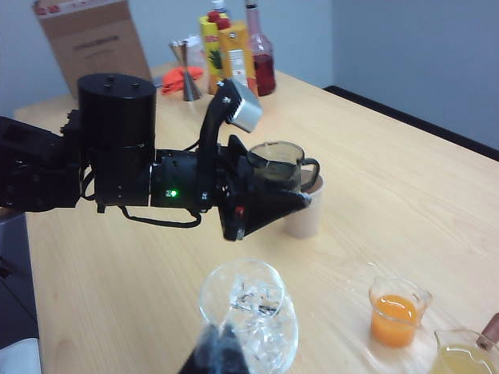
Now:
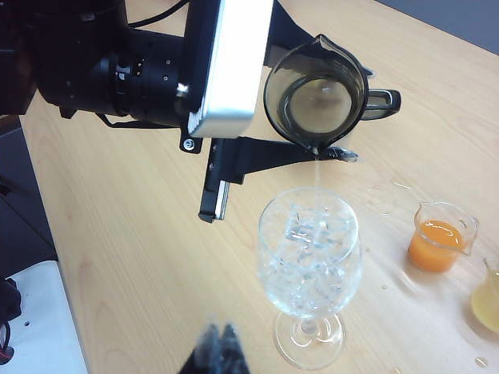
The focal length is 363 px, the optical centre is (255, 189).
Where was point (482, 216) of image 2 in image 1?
[442, 292]
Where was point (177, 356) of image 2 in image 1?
out of view
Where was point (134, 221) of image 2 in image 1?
[114, 299]
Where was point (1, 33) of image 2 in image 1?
moved
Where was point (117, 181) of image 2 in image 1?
[103, 261]
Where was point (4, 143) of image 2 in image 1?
[8, 227]
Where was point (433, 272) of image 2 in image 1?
[393, 348]
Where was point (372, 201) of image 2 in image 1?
[338, 278]
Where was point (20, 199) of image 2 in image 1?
[14, 279]
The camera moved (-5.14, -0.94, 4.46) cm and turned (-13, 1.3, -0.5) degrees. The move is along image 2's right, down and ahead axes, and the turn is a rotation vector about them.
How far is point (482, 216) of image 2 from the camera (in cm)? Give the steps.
Match in image 1: (442, 292)
Lens distortion: small
Without the rotation = (442, 292) rotated by (13, -1.3, 0.5) degrees = (425, 208)
Disparity in x = 425 − 482 = -57 px
Pixels from centre = 425 − 255 = 170 px
Depth = (focal length × move right − pixels from centre × move ahead) / disparity = (363 × (-5.14) − 170 × 4.46) / (-57) = (-1865.82 − 758.2) / (-57) = -2624.02 / (-57) = 46.0 cm
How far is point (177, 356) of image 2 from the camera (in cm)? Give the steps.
Match in image 1: out of view, so can't triangulate
Depth ≈ 38.7 cm
